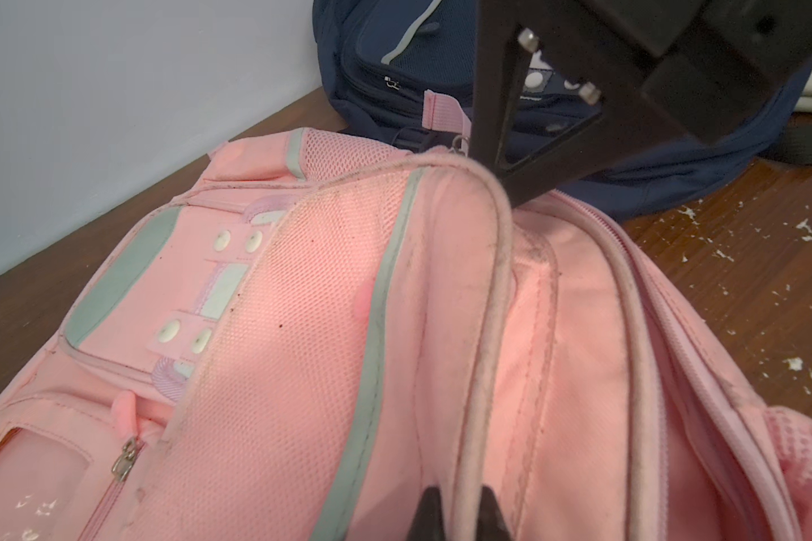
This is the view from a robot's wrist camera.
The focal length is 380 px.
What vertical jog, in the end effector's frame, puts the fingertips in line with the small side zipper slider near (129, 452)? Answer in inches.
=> Shift 3.0 in down.
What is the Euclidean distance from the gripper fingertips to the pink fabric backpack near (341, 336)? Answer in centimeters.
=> The gap is 7.9 cm.
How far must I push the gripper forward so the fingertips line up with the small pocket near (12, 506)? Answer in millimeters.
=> Around 55 mm to go.
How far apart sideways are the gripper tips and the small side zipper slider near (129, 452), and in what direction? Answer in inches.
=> That's 6.2 in to the left.
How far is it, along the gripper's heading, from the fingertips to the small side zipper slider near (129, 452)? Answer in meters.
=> 0.063 m more.
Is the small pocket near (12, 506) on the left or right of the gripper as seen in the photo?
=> Left, that's it.
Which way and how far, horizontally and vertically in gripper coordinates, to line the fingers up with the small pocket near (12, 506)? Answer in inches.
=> It's 8.7 in to the left and 4.1 in down in the gripper's frame.
